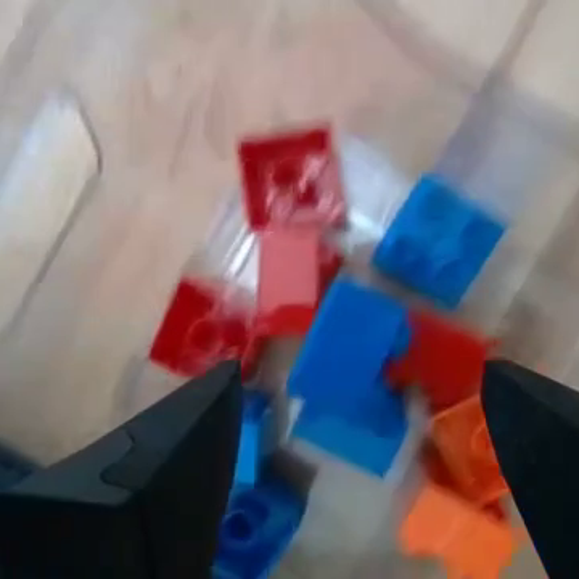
Relative to the small blue brick at (443, 235), is steering to the right a move toward or away from it?
=> Toward
Going straight to the red block at (290, 161) from the small blue brick at (443, 235), does the wrist move toward the image's right or left side?
=> Left
